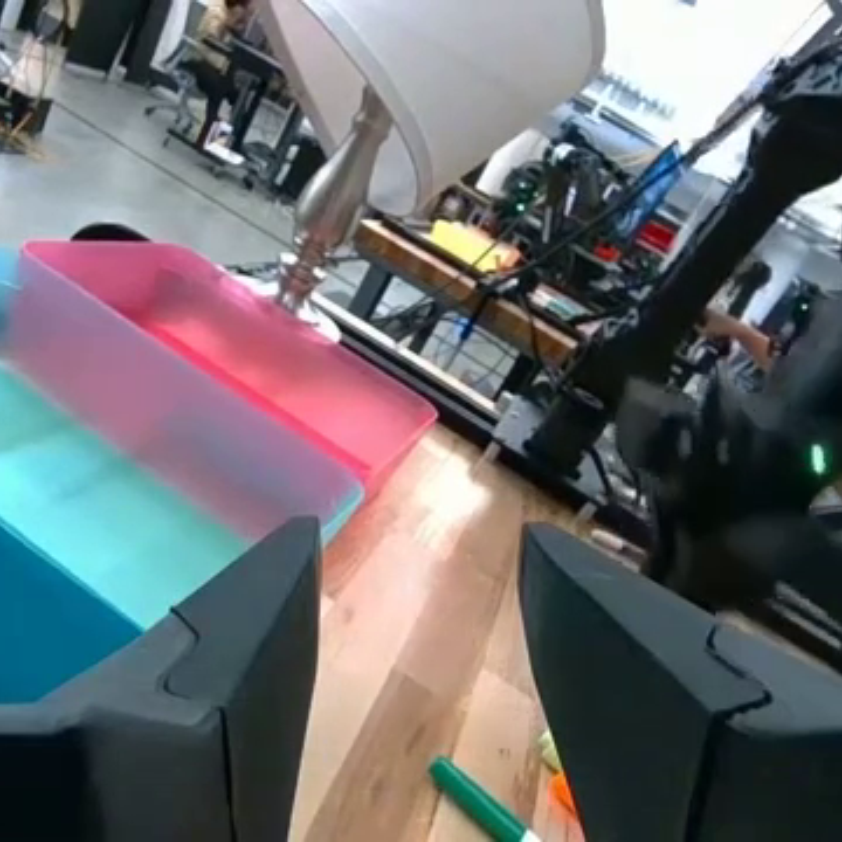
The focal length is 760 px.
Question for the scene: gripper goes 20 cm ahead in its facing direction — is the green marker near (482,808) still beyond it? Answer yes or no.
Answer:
No.
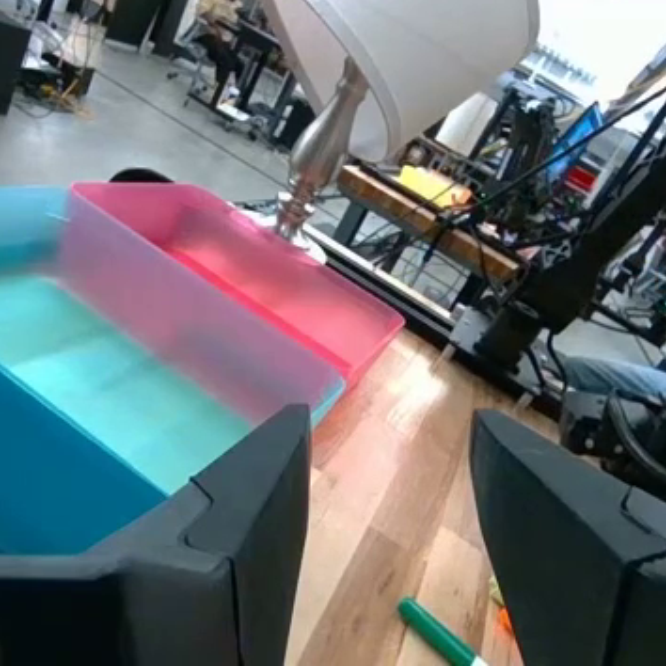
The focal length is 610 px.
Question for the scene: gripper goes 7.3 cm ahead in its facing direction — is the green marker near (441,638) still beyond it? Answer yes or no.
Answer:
Yes.
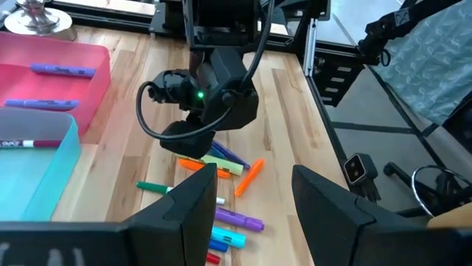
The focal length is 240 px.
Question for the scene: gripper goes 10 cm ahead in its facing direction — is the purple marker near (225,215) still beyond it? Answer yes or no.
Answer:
Yes.
